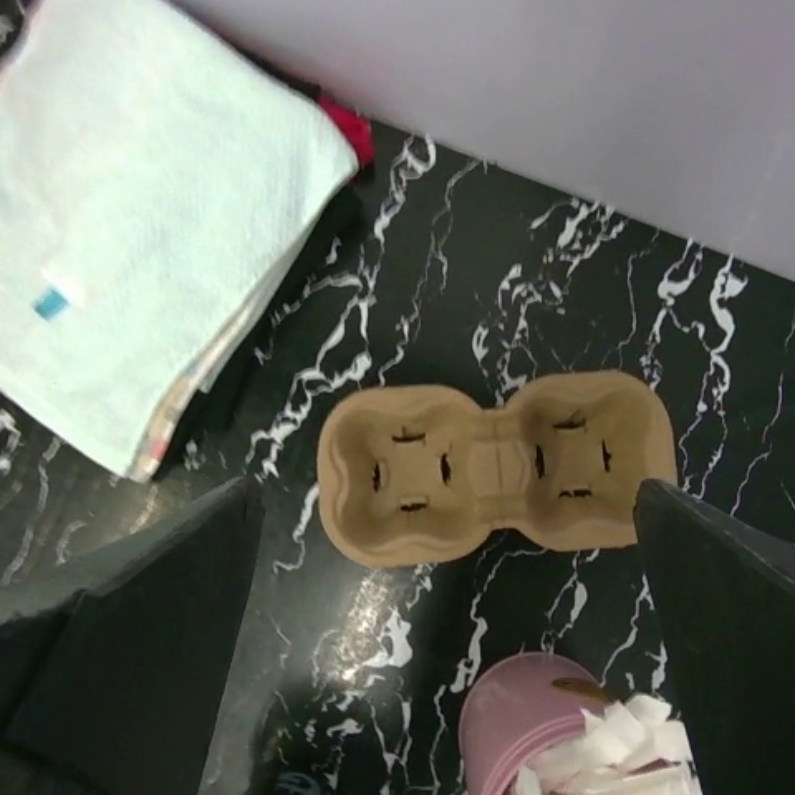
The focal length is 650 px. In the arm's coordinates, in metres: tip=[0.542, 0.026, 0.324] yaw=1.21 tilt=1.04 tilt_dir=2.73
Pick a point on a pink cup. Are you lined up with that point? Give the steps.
Pink cup: at (519, 716)
Where the gripper would land, going straight down: (419, 506)
Error right in the picture ≈ 0.050 m
Error up in the picture ≈ -0.110 m
Picture right, in the arm's axes = (cos(yaw), sin(yaw)) = (cos(1.21), sin(1.21)) = (0.353, 0.936)
Picture up, in the arm's axes = (-sin(yaw), cos(yaw)) = (-0.936, 0.353)
Move = error right × picture right + error up × picture up = 0.050 × (0.353, 0.936) + (-0.110) × (-0.936, 0.353) = (0.121, 0.008) m
Target = tip + move = (0.542, 0.026) + (0.121, 0.008) = (0.663, 0.034) m
Distance to move = √(0.121² + 0.008²) = 0.121 m
Lined up (within 0.02 m)? 0.121 ≥ 0.02, so no
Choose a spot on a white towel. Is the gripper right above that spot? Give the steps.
White towel: at (133, 191)
Where the gripper would land, going straight down: (419, 506)
Error right in the picture ≈ -0.190 m
Error up in the picture ≈ 0.207 m
Picture right, in the arm's axes = (cos(yaw), sin(yaw)) = (cos(1.21), sin(1.21)) = (0.353, 0.936)
Picture up, in the arm's axes = (-sin(yaw), cos(yaw)) = (-0.936, 0.353)
Move = error right × picture right + error up × picture up = -0.190 × (0.353, 0.936) + 0.207 × (-0.936, 0.353) = (-0.261, -0.105) m
Target = tip + move = (0.542, 0.026) + (-0.261, -0.105) = (0.281, -0.079) m
Distance to move = √((-0.261)² + (-0.105)²) = 0.281 m
Lined up (within 0.02 m)? 0.281 ≥ 0.02, so no
